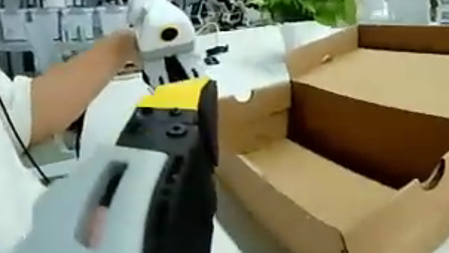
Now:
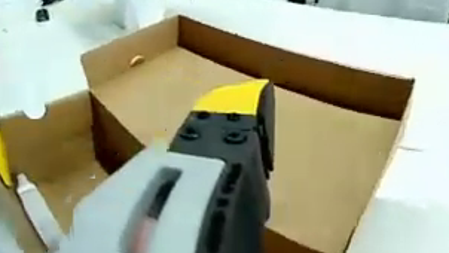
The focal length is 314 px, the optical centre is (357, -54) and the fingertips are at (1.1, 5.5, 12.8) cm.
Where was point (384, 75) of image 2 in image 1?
out of view
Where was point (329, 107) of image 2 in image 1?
out of view
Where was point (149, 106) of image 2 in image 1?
[344, 79]
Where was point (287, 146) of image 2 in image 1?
[442, 80]
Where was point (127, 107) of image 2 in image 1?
[326, 82]
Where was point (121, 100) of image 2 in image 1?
[320, 80]
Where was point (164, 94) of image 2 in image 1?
[355, 73]
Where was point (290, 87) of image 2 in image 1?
[444, 52]
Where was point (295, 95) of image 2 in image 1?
[448, 56]
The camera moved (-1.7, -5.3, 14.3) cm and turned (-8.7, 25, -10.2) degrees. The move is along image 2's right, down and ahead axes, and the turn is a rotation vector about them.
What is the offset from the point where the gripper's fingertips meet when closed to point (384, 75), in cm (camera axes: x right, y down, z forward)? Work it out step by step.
Same point in image 1: out of view, so can't triangulate
Depth by eye ≈ 25.7 cm
Right of the camera ≈ 2.3 cm
Down from the camera ≈ 11.2 cm
Offset = (right, down, depth) - fingertips = (2.3, 11.2, 25.7) - (1.1, 5.5, 12.8) = (1.2, 5.7, 12.9) cm
Would the fingertips close on that exact spot? no
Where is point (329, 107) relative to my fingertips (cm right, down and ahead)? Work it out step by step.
Same point in image 1: out of view, so can't triangulate
Depth by eye ≈ 25.8 cm
Right of the camera ≈ -2.6 cm
Down from the camera ≈ 14.7 cm
Offset = (right, down, depth) - fingertips = (-2.6, 14.7, 25.8) - (1.1, 5.5, 12.8) = (-3.7, 9.2, 13.0) cm
Would the fingertips close on that exact spot? no
